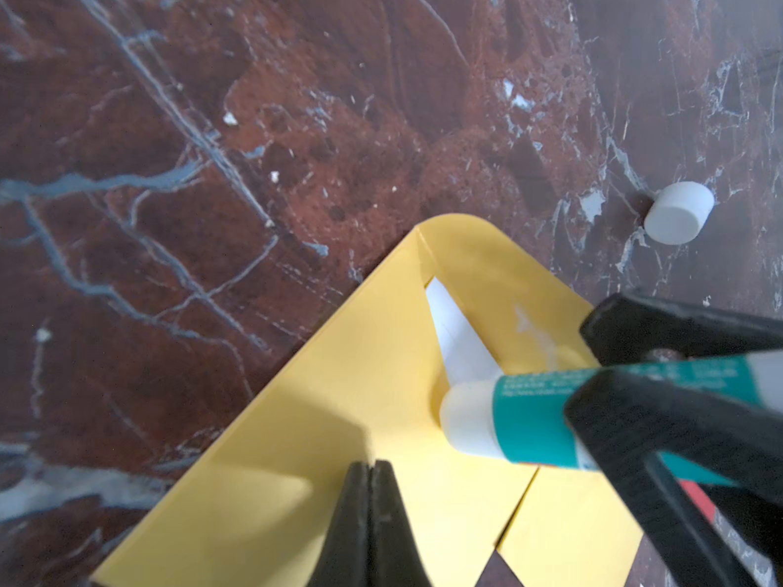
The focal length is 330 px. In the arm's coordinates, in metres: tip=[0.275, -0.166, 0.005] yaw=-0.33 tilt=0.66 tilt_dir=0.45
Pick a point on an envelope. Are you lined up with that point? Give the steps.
Envelope: pixel (333, 406)
Spot straight below the gripper: (361, 469)
Error right in the picture ≈ -0.009 m
Error up in the picture ≈ 0.020 m
Picture right, in the arm's axes = (cos(yaw), sin(yaw)) = (cos(-0.33), sin(-0.33)) = (0.946, -0.324)
Picture up, in the arm's axes = (-sin(yaw), cos(yaw)) = (0.324, 0.946)
Move = error right × picture right + error up × picture up = -0.009 × (0.946, -0.324) + 0.020 × (0.324, 0.946) = (-0.002, 0.022) m
Goal = tip + move = (0.275, -0.166) + (-0.002, 0.022) = (0.273, -0.144) m
Length of the move = √((-0.002)² + 0.022²) = 0.022 m
Lined up (within 0.02 m)? 0.022 ≥ 0.02, so no
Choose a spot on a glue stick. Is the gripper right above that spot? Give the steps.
Glue stick: pixel (513, 422)
Spot straight below the gripper: (361, 469)
Error right in the picture ≈ 0.031 m
Error up in the picture ≈ 0.018 m
Picture right, in the arm's axes = (cos(yaw), sin(yaw)) = (cos(-0.33), sin(-0.33)) = (0.946, -0.324)
Picture up, in the arm's axes = (-sin(yaw), cos(yaw)) = (0.324, 0.946)
Move = error right × picture right + error up × picture up = 0.031 × (0.946, -0.324) + 0.018 × (0.324, 0.946) = (0.035, 0.007) m
Goal = tip + move = (0.275, -0.166) + (0.035, 0.007) = (0.310, -0.159) m
Length of the move = √(0.035² + 0.007²) = 0.036 m
Lined up (within 0.02 m)? 0.036 ≥ 0.02, so no
